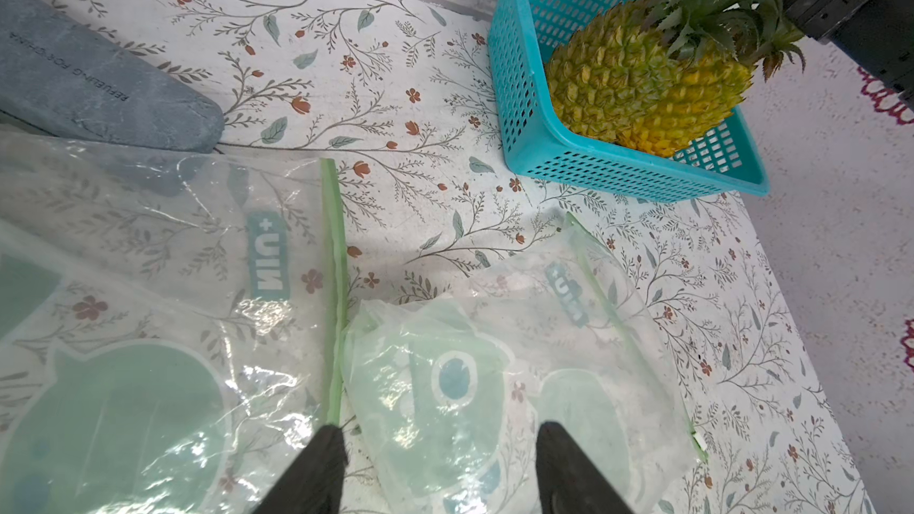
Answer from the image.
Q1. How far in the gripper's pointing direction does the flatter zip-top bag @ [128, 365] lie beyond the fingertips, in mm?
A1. 94 millimetres

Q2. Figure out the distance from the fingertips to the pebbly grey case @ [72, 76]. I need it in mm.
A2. 303 millimetres

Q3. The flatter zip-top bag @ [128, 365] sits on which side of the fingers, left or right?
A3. Left

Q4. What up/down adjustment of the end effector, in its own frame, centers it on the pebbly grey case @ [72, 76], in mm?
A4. Up 72 millimetres

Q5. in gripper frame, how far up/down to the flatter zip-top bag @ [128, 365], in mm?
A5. Down 70 millimetres

